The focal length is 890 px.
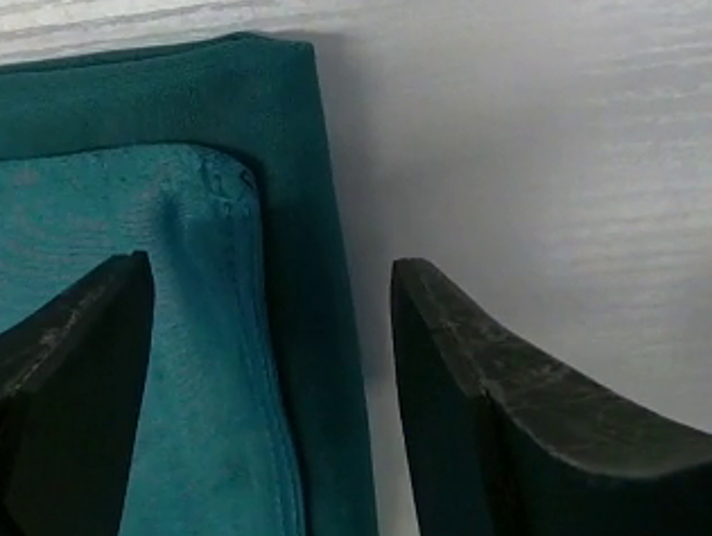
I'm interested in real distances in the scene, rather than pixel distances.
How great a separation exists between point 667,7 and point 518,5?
0.025 metres

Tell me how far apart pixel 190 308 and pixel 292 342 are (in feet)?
0.070

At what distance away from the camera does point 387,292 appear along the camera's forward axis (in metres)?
0.172

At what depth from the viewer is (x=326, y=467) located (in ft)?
0.601

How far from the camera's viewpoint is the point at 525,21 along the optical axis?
5.98 inches

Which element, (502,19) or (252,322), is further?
(252,322)

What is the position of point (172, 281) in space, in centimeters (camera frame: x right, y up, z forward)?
(-3.6, -0.3, 17.4)

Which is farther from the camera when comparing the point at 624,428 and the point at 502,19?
the point at 502,19

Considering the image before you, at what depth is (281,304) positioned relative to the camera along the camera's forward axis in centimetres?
17.2

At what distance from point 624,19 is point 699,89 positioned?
0.058 ft

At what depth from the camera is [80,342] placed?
0.104 metres

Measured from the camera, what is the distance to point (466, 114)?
0.520 ft

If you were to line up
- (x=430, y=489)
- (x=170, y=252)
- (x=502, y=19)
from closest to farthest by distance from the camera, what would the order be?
1. (x=430, y=489)
2. (x=502, y=19)
3. (x=170, y=252)

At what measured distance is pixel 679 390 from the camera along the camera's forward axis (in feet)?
0.562

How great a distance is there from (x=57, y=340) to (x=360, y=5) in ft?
0.273

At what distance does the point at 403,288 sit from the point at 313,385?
51 millimetres

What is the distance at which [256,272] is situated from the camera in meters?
0.169

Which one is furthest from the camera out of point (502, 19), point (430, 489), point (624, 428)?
point (502, 19)

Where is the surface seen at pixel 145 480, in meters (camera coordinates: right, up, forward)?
(-0.045, -0.045, 0.192)

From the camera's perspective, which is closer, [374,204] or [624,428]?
[624,428]

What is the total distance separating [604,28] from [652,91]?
0.045 ft

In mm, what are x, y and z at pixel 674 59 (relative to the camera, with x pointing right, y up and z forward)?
(54, 36, 151)

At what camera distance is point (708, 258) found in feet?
0.532
